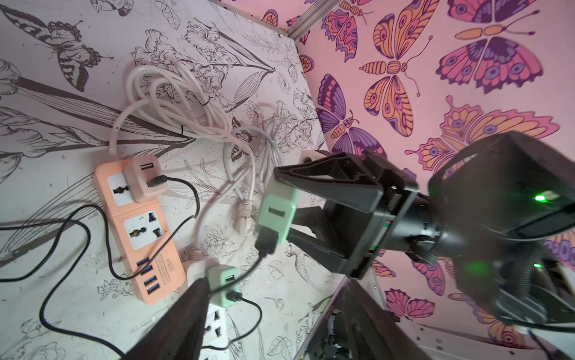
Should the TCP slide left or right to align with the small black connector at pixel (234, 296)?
left
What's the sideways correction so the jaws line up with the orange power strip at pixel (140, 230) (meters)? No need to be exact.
0.16 m to the left
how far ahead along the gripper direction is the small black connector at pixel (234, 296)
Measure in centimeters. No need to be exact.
9 cm
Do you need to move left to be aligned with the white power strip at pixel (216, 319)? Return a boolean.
true
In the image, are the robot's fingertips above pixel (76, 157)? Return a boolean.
false
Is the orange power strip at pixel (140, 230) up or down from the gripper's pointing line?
down
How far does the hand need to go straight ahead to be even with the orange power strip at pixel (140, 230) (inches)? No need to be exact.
5 in
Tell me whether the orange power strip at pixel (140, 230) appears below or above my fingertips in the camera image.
above
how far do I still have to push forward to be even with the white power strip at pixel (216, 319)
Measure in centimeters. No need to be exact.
10 cm
